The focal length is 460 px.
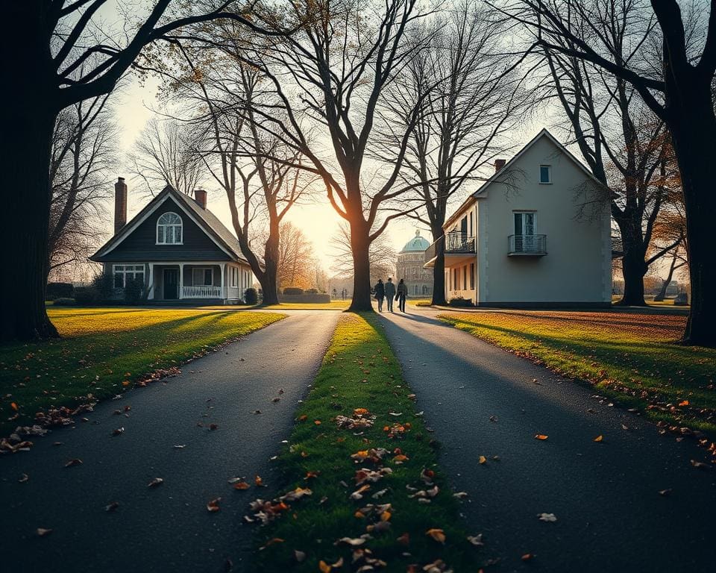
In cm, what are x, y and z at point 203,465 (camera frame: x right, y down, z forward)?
(-140, 162, 418)

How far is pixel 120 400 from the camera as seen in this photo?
20.9 feet

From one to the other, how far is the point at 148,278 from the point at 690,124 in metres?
33.4

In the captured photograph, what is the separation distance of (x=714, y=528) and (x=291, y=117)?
21397 mm

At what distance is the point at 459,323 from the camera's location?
53.9ft

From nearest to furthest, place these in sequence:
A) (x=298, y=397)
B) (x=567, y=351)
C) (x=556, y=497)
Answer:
(x=556, y=497), (x=298, y=397), (x=567, y=351)

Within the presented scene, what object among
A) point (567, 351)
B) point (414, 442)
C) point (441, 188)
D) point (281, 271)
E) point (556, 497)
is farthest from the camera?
point (281, 271)

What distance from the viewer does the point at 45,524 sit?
3.18m

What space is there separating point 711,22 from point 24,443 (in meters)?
13.7

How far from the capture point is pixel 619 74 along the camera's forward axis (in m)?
10.8

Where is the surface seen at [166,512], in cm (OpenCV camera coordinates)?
(-139, 164, 333)

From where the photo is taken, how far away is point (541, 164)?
2975cm

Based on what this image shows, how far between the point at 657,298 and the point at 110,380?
231ft

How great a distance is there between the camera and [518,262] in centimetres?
2958

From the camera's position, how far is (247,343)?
11.9m

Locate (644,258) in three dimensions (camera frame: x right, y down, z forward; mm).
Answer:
(20257, -1981, 32562)

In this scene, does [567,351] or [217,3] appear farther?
[217,3]

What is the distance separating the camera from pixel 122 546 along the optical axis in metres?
2.91

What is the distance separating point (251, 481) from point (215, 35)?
46.3 ft

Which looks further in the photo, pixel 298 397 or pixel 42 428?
pixel 298 397

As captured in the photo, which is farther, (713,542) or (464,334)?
(464,334)

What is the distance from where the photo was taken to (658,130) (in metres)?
25.2

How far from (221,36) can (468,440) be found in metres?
13.8
